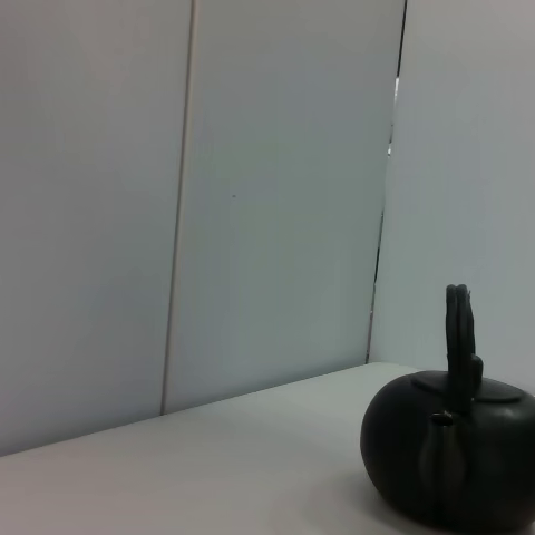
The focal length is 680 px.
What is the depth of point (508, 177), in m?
0.833
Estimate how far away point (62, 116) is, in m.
0.507
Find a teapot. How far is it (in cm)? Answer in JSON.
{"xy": [465, 464], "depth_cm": 39.7}
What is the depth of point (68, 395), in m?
0.546
